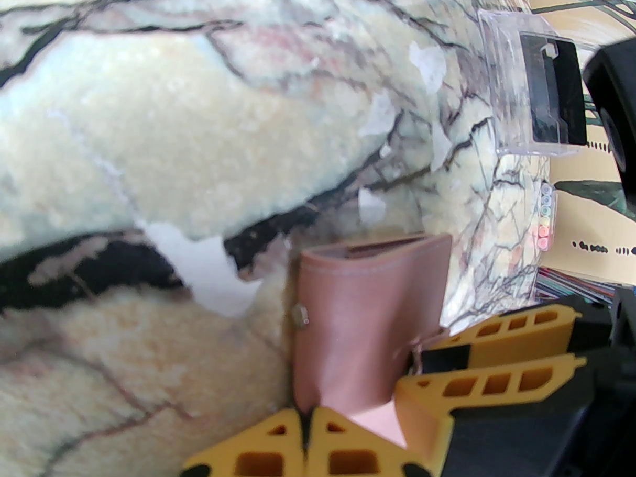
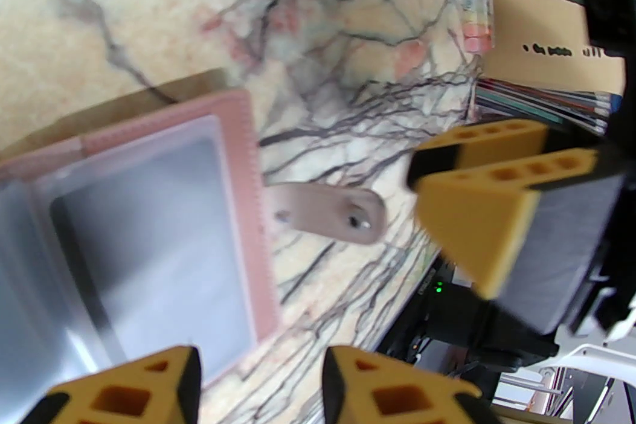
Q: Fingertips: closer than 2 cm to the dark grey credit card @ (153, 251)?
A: No.
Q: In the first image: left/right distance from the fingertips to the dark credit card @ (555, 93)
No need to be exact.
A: 20 cm right.
